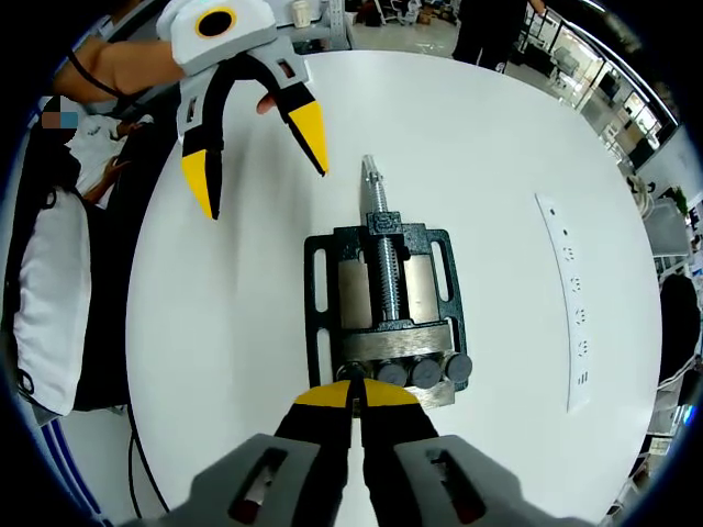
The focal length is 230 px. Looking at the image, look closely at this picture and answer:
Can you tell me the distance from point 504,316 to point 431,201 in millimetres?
142

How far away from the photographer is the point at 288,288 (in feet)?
0.67

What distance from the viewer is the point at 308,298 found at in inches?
7.88

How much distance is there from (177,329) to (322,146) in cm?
23.2

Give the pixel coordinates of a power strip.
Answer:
(571, 318)

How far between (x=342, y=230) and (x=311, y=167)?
0.337ft

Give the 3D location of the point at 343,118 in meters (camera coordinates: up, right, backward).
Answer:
(0.211, -0.016, -0.270)

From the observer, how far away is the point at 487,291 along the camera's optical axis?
0.662 ft

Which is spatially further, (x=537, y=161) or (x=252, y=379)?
(x=537, y=161)

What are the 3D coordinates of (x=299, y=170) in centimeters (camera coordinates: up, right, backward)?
(11.5, -6.3, -24.2)

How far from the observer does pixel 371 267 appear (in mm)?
185

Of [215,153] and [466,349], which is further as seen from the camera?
[466,349]

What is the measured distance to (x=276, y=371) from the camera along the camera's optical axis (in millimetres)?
184

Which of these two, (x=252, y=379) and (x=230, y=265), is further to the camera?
(x=230, y=265)

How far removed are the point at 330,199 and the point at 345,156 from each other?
64 mm

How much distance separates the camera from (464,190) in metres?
0.23

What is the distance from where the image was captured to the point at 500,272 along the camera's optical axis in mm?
207

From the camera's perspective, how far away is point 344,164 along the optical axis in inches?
9.60
